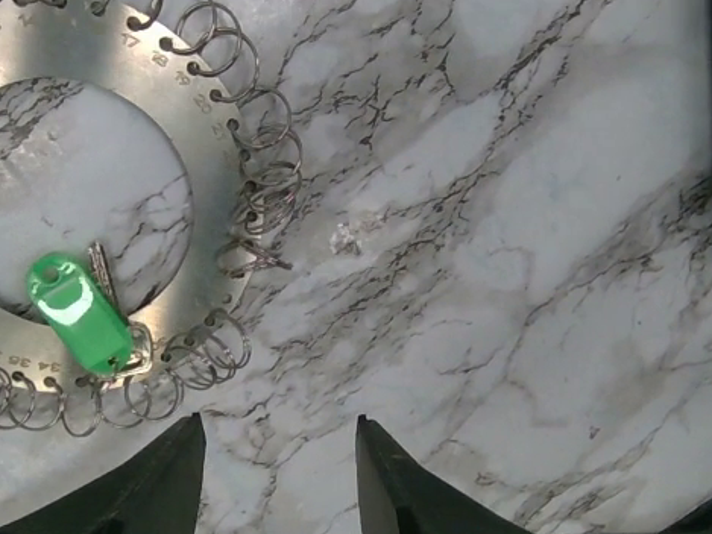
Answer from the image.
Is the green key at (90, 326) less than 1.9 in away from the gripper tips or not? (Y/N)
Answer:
N
